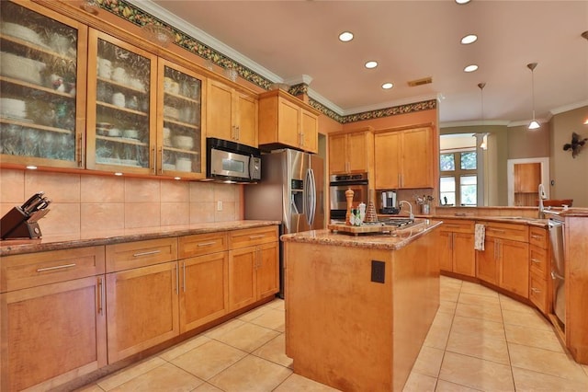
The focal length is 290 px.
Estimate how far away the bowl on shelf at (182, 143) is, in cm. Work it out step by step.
Edges: (174, 141), (194, 144)
Real size ≈ 18.6 cm
Size in the image = √((194 - 174)² + (144 - 141)²) = 20 px
Distance = focal length × real size / size in the image = 290 × 18.6 / 20 = 269.7 cm
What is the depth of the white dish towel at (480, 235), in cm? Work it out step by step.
Edges: (480, 223), (479, 250)
Real size ≈ 35.7 cm
Size in the image = √((480 - 479)² + (250 - 223)²) = 27 px
Distance = focal length × real size / size in the image = 290 × 35.7 / 27 = 383.4 cm
